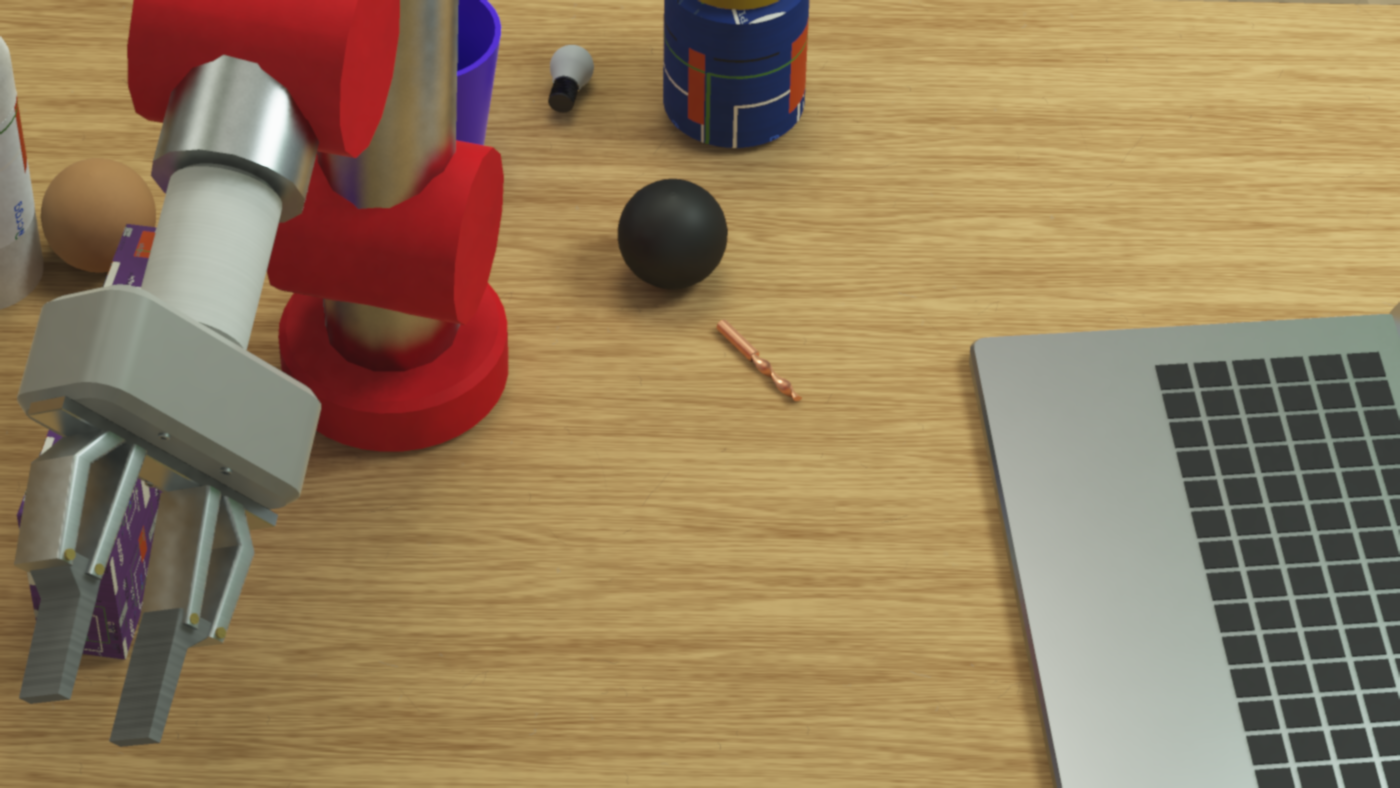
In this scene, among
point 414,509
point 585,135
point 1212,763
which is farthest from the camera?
point 585,135

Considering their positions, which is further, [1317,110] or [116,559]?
[1317,110]

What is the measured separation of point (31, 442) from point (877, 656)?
0.421 meters

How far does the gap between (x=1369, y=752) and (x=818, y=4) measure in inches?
22.24

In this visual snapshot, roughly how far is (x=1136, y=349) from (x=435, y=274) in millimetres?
356

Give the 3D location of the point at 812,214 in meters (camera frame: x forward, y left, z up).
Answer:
(1.893, -0.057, 0.092)

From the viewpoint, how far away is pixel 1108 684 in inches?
65.80

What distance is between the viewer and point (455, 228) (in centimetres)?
168.8

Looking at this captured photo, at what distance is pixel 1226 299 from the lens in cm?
185.6

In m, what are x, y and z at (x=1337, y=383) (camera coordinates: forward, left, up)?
(1.799, -0.309, 0.005)

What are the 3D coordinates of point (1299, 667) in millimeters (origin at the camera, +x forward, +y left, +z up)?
(1678, -271, -124)

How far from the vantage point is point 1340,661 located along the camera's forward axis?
66.23 inches

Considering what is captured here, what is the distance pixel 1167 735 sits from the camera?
165.2 centimetres

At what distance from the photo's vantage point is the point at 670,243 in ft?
5.956

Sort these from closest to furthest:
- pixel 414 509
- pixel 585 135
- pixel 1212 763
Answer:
pixel 1212 763
pixel 414 509
pixel 585 135

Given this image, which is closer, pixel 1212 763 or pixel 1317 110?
pixel 1212 763

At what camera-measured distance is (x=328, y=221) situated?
1.698 metres

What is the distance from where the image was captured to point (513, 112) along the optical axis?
194.2cm

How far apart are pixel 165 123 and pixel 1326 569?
581 millimetres

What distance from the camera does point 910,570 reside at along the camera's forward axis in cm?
173.1

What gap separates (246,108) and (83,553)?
0.198 m

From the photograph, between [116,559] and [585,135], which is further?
[585,135]

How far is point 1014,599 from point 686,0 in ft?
1.180
